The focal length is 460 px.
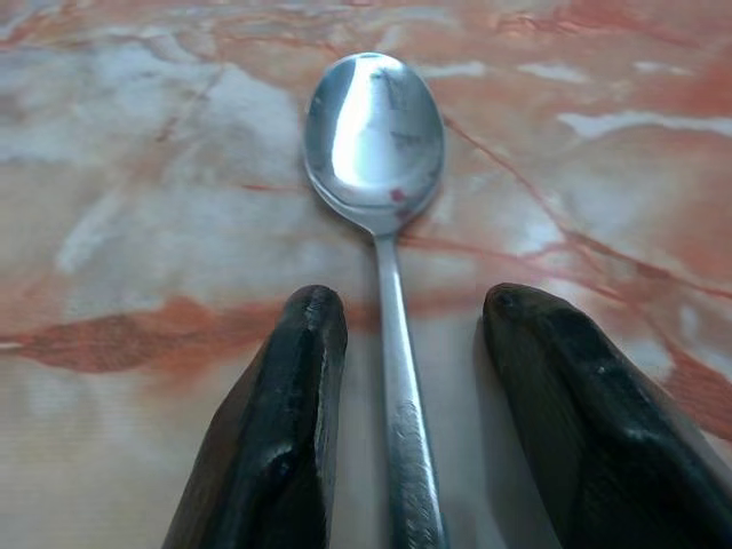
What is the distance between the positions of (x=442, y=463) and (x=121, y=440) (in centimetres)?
6.7

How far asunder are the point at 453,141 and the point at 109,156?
113mm

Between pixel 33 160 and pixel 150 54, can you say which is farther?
pixel 150 54

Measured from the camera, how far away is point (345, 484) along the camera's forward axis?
0.283ft

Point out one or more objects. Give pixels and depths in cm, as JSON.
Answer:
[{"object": "shiny steel spoon", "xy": [375, 126], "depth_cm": 14.1}]

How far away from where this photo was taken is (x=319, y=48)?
183mm

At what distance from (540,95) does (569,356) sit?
116mm

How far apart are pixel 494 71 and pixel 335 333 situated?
0.397 ft

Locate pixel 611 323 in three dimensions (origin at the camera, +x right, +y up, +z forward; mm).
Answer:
(56, -12, 105)

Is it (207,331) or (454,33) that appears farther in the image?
(454,33)

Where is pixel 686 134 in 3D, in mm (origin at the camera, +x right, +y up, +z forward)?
(97, 41, 140)

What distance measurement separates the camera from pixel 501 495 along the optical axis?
0.272ft

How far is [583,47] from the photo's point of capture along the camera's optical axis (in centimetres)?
17.1

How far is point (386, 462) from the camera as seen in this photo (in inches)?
3.46

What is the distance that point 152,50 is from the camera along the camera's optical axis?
0.629 feet

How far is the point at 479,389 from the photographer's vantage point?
0.313ft

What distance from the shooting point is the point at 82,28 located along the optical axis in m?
0.208

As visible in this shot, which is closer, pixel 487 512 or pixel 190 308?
pixel 487 512
